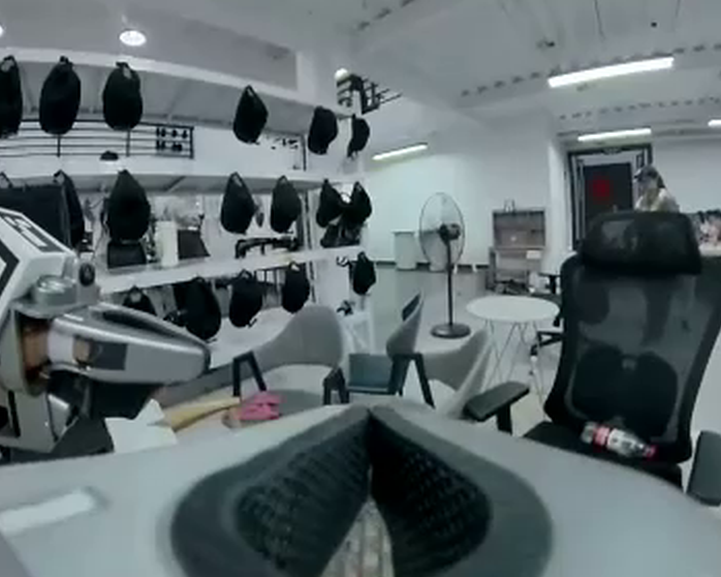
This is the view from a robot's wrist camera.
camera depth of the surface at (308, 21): 1.92m
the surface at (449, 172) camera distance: 4.96m
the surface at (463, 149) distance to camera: 4.70m
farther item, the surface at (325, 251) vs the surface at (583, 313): The surface at (325, 251)
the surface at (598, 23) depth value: 1.73m
